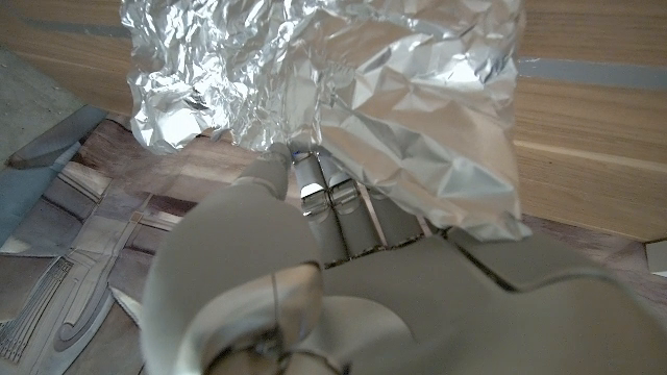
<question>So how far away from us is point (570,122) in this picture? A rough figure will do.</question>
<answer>24 cm or so.</answer>
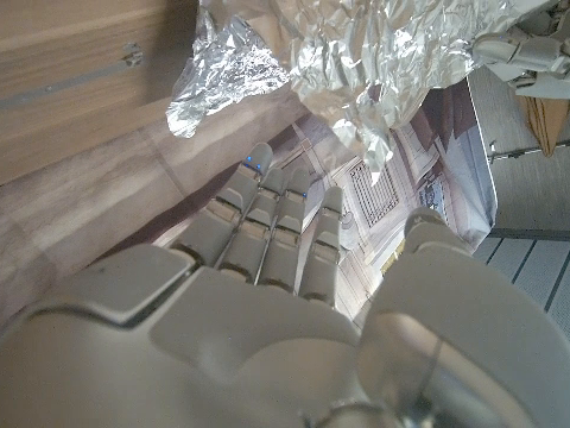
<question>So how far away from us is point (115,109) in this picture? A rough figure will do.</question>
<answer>39 cm or so.</answer>
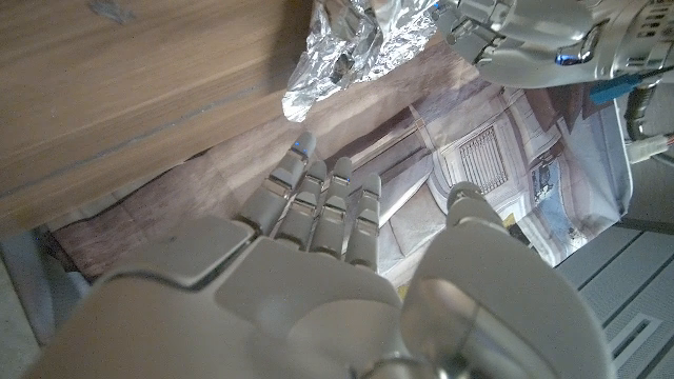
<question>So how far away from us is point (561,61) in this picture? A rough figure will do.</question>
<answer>20 cm or so.</answer>
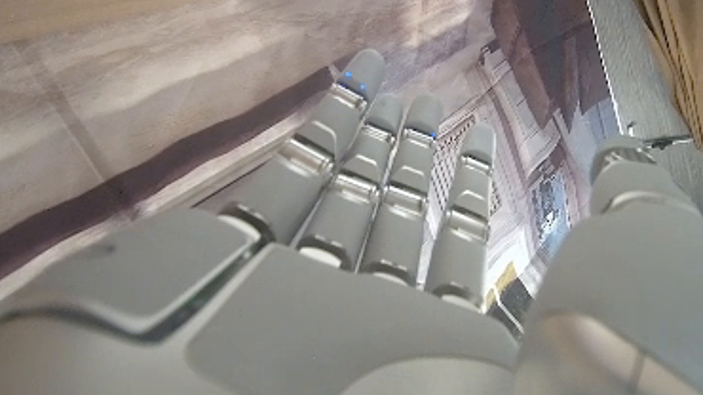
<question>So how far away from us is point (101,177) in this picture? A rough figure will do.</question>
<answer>51 cm or so.</answer>
